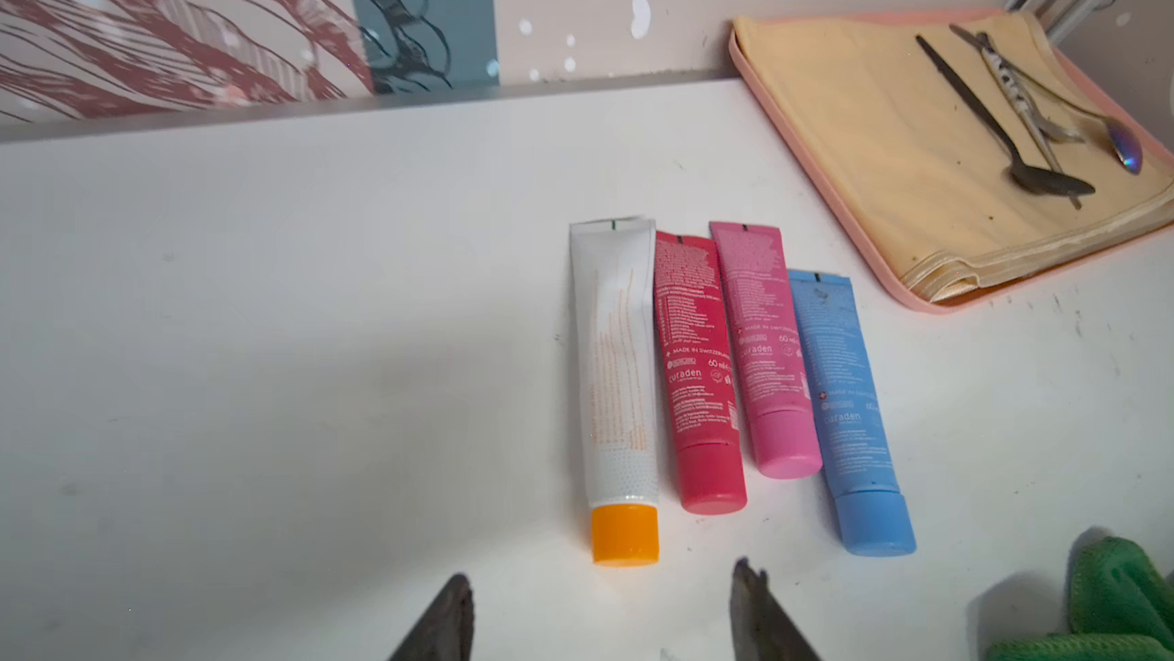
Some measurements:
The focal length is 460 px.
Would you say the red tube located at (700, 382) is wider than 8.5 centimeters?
no
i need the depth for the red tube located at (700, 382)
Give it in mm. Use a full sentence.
The range from the camera to the red tube located at (700, 382) is 218 millimeters.
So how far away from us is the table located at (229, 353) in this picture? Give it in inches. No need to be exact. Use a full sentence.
The z-distance from the camera to the table located at (229, 353) is 8 inches.
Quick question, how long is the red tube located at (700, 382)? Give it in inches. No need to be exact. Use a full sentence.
In real life, the red tube located at (700, 382) is about 6 inches long.
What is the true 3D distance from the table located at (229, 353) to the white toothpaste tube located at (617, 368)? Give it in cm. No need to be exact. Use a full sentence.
As the crow flies, the table located at (229, 353) to the white toothpaste tube located at (617, 368) is 18 centimeters.
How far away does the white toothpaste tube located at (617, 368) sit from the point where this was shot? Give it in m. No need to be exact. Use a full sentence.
Measured from the camera, the white toothpaste tube located at (617, 368) is 0.21 meters away.
